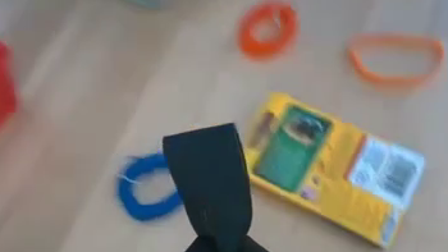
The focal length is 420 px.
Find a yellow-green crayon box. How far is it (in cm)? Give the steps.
Position in the image: (339, 178)
Edges: (251, 130), (407, 204)
Apparent span = √((407 − 251)² + (204 − 130)²) = 173 px
True span ≈ 11.1 cm
Distance from the camera = focal length × true span / apparent span = 420 × 11.1 / 173 = 26.9 cm
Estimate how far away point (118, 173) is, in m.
0.29
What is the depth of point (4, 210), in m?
0.29
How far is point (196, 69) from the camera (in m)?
0.33
